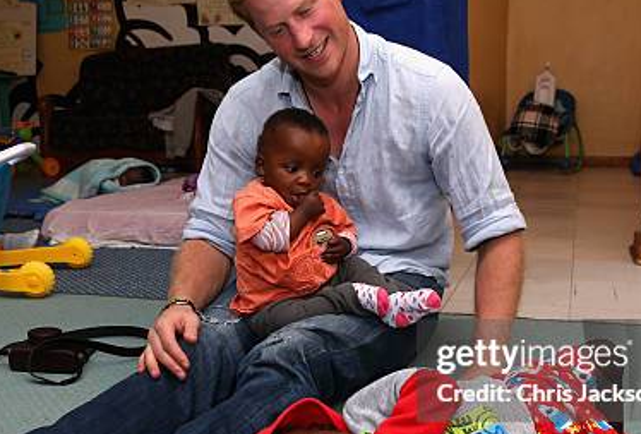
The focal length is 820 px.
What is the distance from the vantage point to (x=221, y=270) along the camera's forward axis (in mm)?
1481

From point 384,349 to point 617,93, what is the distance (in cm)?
485

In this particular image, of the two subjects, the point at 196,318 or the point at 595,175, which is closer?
the point at 196,318

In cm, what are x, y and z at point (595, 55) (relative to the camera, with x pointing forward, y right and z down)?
(571, 189, -111)

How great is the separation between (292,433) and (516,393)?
0.30m

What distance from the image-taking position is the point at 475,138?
1.36m

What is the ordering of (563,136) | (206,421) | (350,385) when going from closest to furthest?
(206,421) → (350,385) → (563,136)

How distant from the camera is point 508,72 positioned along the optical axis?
589 centimetres

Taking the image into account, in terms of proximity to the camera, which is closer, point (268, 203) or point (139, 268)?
point (268, 203)

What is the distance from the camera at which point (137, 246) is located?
120 inches

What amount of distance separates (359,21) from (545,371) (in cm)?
135

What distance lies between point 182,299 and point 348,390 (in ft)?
1.01

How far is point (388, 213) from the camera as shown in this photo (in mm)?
1479

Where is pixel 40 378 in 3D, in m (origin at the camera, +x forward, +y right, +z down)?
(1.65, -0.57, 0.33)

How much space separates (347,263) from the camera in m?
1.44

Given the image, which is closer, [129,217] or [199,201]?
[199,201]

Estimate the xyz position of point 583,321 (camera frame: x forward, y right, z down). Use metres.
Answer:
(1.94, 0.63, 0.25)

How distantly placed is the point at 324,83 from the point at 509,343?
54 cm

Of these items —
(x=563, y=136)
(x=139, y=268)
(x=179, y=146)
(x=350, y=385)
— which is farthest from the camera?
(x=563, y=136)

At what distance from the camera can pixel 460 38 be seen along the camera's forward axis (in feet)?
8.04

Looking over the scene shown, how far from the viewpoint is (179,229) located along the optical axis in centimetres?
302

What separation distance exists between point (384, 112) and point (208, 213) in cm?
37

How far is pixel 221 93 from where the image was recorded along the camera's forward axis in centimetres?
491
